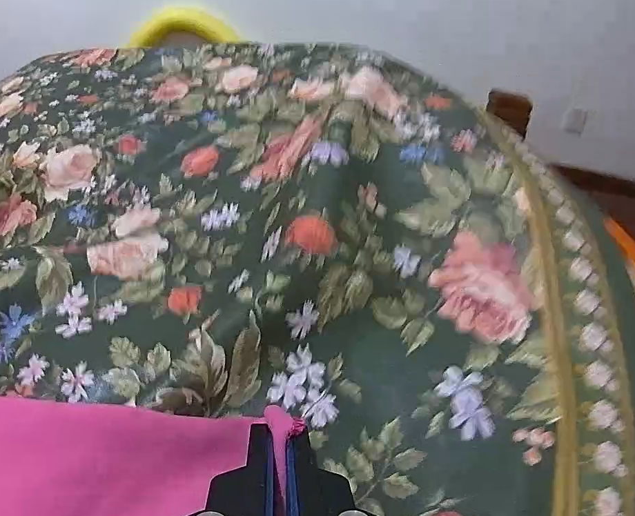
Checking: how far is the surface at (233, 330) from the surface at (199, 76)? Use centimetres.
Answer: 36.3 cm
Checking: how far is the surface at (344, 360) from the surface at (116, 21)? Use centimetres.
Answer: 127.1 cm
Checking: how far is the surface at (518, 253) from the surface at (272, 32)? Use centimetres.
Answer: 112.9 cm
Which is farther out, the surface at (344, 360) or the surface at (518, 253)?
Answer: the surface at (518, 253)
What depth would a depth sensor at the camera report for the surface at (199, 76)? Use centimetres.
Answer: 41.2 cm
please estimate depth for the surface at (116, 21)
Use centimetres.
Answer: 101.0 cm
